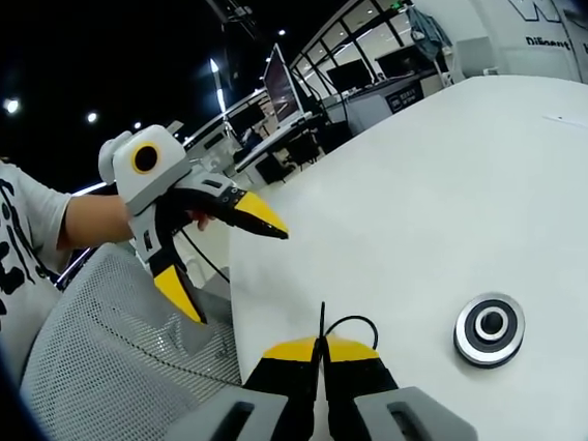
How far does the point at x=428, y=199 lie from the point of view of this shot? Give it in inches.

7.9 in

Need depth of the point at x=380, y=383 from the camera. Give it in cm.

5.5 cm

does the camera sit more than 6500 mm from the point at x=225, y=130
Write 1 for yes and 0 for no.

0

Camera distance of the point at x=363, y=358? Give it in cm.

7.5 cm

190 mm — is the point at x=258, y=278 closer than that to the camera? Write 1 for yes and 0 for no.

0

